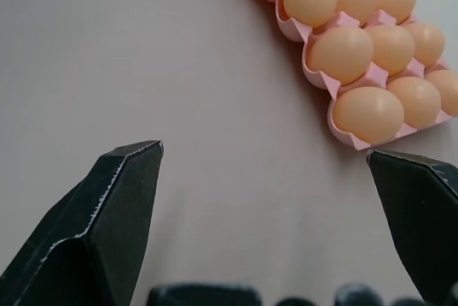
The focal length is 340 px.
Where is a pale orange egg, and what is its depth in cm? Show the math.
Location: (342, 53)
Opposite edges: (316, 40), (369, 64)
Size in the image = √((369 - 316)² + (64 - 40)²) = 58 px
Physical size ≈ 3.9 cm
Distance from the camera = focal length · physical size / size in the image = 340 · 3.9 / 58 = 22.9 cm
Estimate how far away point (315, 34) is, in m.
0.246
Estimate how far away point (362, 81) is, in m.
0.234
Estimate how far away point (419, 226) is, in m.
0.077
